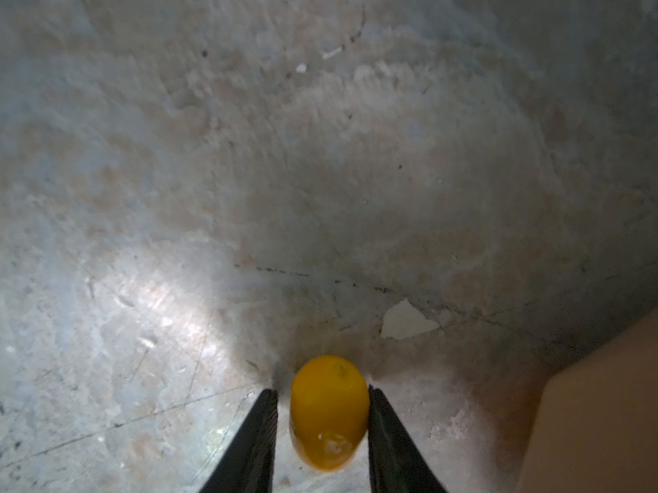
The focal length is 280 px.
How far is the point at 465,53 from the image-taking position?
0.248 feet

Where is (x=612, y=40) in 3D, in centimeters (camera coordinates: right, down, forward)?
(7.8, -5.4, 8.1)

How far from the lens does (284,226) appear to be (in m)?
0.082

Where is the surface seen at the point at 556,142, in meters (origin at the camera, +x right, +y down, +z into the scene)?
(0.068, -0.030, 0.088)

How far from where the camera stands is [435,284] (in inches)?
3.80

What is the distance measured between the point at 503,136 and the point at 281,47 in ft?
0.217

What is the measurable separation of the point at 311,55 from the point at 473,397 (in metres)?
0.128

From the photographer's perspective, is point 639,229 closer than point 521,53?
No

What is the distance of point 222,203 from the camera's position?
77 mm

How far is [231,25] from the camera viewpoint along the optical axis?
65 mm

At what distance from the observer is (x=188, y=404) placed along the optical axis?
9.6cm

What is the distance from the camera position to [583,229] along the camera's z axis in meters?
0.099

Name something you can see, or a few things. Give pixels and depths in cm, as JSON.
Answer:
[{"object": "yellow-orange kumquat", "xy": [328, 410], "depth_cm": 8.1}]

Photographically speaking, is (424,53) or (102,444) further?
(102,444)

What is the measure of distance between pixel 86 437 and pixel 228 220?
0.285 ft

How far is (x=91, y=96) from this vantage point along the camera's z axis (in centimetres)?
6.4

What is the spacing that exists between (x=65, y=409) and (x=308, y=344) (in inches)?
3.16

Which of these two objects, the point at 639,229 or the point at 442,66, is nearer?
the point at 442,66
